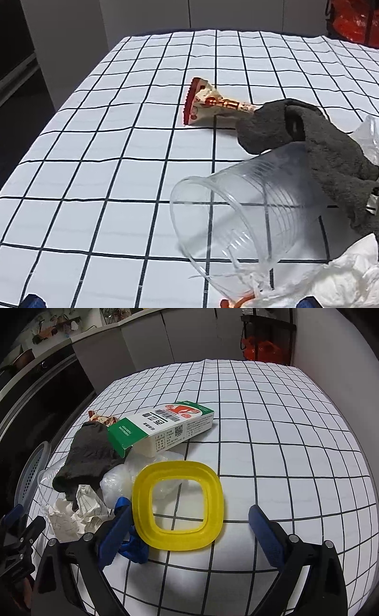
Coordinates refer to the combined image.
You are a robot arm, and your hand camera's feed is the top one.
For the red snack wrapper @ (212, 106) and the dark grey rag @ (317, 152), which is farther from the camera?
The red snack wrapper.
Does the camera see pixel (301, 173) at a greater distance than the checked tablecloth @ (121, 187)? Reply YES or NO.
NO.
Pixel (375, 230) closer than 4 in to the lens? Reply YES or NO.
NO.
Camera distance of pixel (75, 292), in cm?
16.5 cm.
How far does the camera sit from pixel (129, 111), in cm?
32.0 cm.
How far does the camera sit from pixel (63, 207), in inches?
8.7 in.
